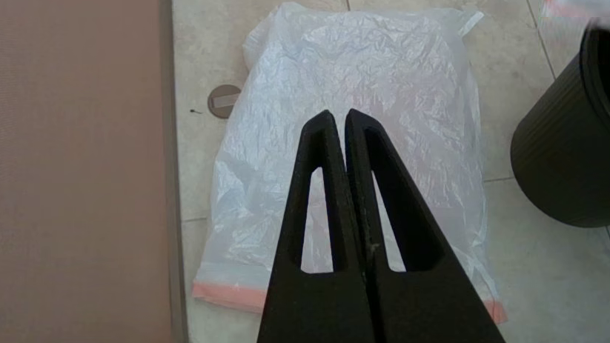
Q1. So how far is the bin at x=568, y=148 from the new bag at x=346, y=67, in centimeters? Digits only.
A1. 29.3

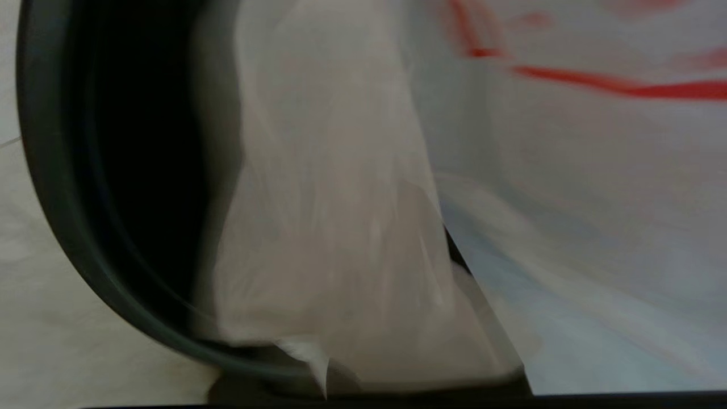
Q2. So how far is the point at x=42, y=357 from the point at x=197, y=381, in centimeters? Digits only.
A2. 21.5

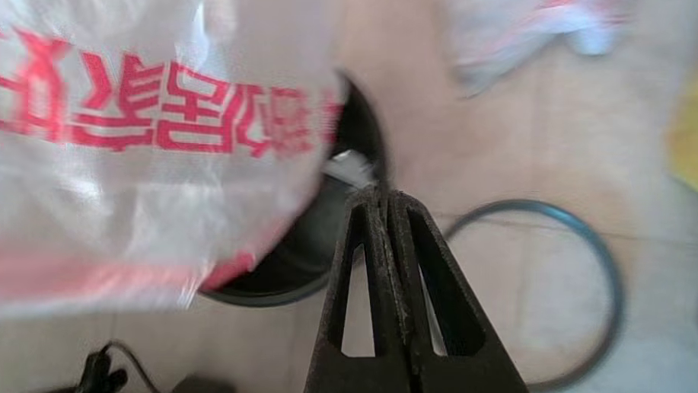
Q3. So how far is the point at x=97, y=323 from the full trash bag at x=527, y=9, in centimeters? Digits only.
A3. 77.3

